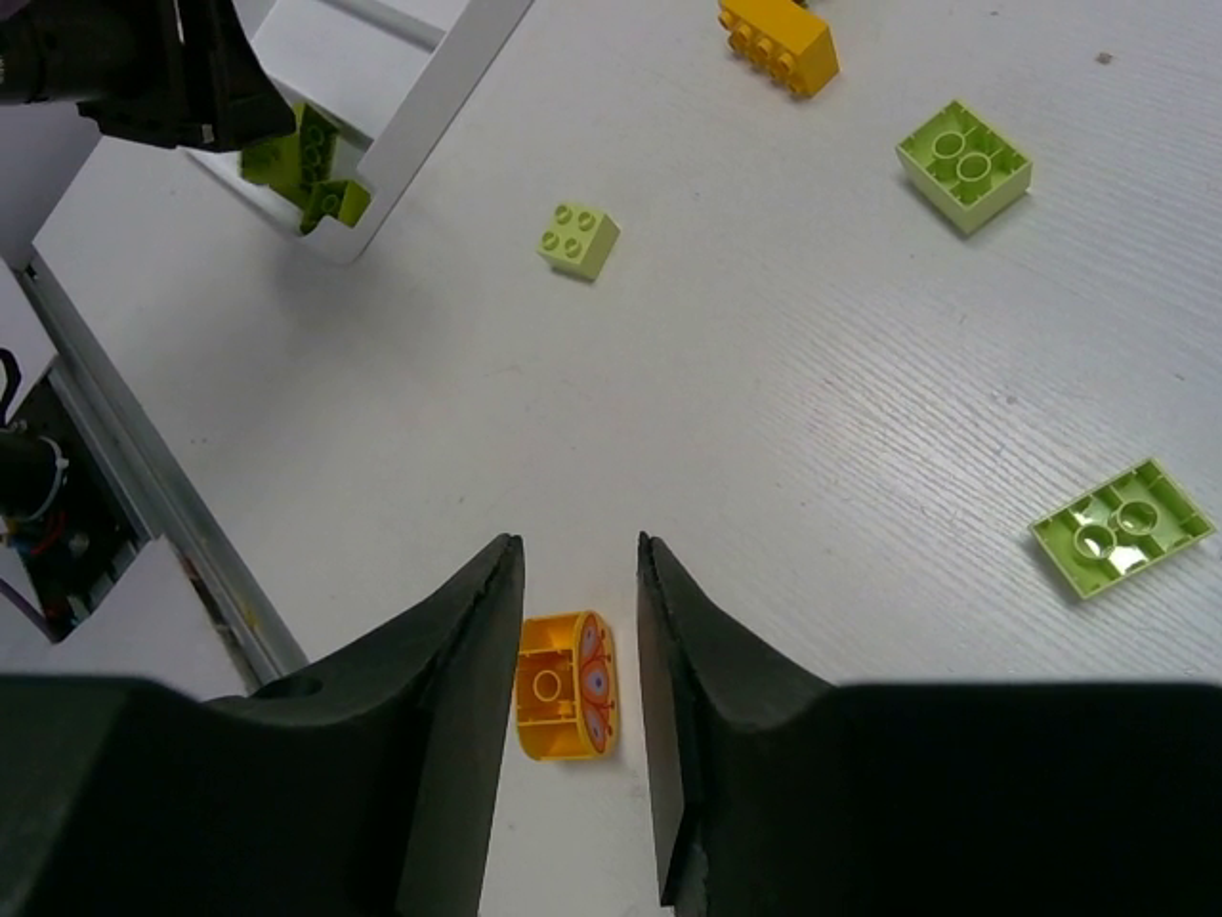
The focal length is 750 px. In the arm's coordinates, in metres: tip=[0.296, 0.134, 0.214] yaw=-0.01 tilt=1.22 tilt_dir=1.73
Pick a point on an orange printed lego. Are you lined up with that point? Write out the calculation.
Orange printed lego: at (566, 682)
Spot straight below the gripper: (788, 634)
Error right in the image ≈ -0.089 m
Error up in the image ≈ -0.021 m
Image right, in the arm's axes = (cos(yaw), sin(yaw)) = (cos(-0.01), sin(-0.01)) = (1.000, -0.010)
Image up, in the arm's axes = (-sin(yaw), cos(yaw)) = (0.010, 1.000)
Move = error right × image right + error up × image up = -0.089 × (1.000, -0.010) + (-0.021) × (0.010, 1.000) = (-0.089, -0.020) m
New position = tip + move = (0.296, 0.134) + (-0.089, -0.020) = (0.207, 0.114) m
Length of the move = √((-0.089)² + (-0.020)²) = 0.091 m
Lined up (within 0.02 m)? 0.091 ≥ 0.02, so no
